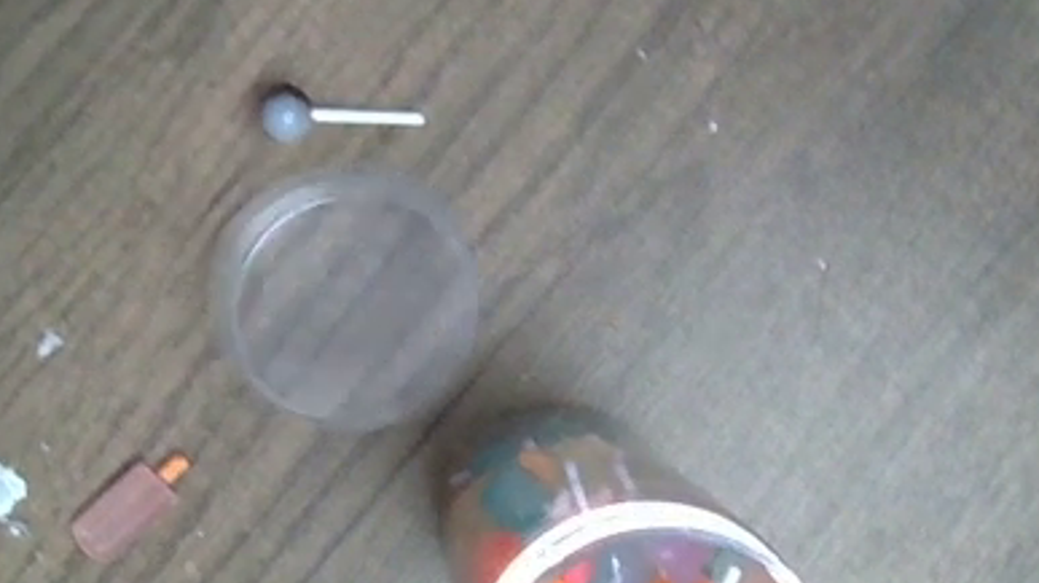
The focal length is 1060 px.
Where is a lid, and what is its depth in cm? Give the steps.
Position in the image: (344, 270)
Edge pixels: (218, 300), (476, 300)
Apparent size = 476 − 218 = 258 px
True size ≈ 6.8 cm
Depth = focal length × true size ÷ apparent size = 1060 × 6.8 ÷ 258 = 27.9 cm
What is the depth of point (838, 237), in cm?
29.1
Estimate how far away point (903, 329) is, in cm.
29.5
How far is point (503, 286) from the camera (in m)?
0.285
